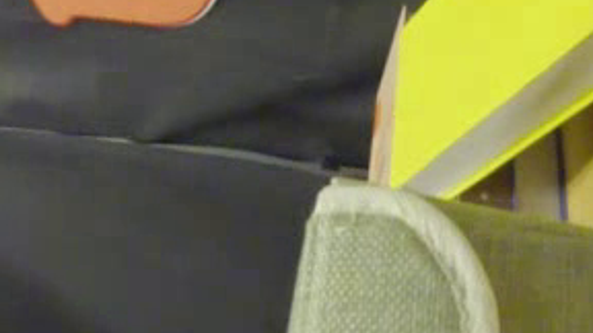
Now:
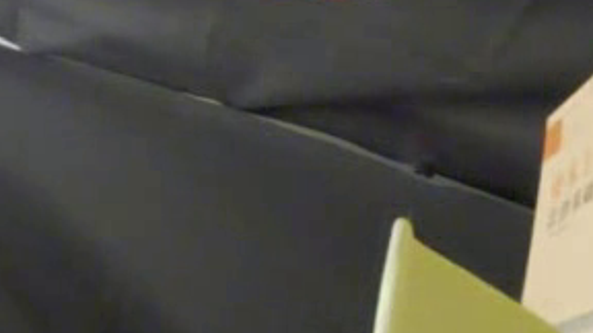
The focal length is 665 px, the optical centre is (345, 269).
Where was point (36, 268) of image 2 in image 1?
[0, 313]
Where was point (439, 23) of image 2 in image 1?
[275, 28]
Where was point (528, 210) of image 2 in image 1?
hidden
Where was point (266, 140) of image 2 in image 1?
[174, 164]
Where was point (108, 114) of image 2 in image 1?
[35, 167]
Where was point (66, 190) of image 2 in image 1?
[13, 240]
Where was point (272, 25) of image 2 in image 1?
[140, 62]
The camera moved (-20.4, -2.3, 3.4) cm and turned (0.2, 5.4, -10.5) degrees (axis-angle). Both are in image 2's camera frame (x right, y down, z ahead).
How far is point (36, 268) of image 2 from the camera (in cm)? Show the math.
In image 1: (0, 313)
Lens distortion: too large to triangulate
Depth ≈ 86.2 cm
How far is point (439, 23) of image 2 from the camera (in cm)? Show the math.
In image 1: (275, 28)
Lens distortion: too large to triangulate
Depth ≈ 71.7 cm
